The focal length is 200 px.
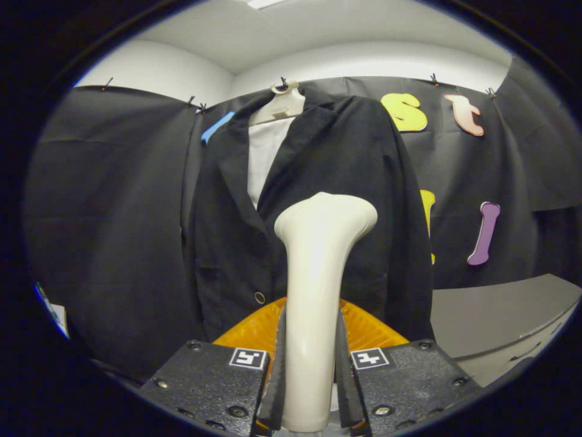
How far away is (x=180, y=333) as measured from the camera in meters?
0.736

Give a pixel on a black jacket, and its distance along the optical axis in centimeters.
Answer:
(341, 166), 26.5 centimeters

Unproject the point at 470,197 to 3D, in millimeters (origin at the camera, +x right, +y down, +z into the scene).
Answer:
(692, -100, 515)

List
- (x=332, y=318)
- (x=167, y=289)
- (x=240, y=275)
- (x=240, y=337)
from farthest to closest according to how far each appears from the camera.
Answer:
1. (x=167, y=289)
2. (x=240, y=275)
3. (x=332, y=318)
4. (x=240, y=337)

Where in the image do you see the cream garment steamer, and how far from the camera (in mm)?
[317, 284], 116 mm

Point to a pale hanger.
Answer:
[282, 105]

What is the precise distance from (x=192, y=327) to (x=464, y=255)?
1.386 meters

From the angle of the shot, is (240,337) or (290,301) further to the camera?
(290,301)

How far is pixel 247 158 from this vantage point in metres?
0.342

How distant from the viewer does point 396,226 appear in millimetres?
241

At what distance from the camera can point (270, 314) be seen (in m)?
0.111

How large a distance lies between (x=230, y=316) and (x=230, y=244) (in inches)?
5.94

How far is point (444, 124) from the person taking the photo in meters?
0.536

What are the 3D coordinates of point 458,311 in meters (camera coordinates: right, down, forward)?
(0.326, 0.216, 0.234)

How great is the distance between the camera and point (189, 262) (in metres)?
0.386

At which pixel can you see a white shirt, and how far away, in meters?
(264, 155), 0.335 meters

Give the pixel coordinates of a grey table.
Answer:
[497,315]

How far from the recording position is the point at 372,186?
0.249m

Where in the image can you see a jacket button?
(259, 297)

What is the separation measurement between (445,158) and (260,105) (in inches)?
27.51

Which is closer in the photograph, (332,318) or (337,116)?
(332,318)

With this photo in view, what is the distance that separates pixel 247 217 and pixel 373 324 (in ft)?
0.806

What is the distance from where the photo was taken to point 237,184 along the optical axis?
317 millimetres
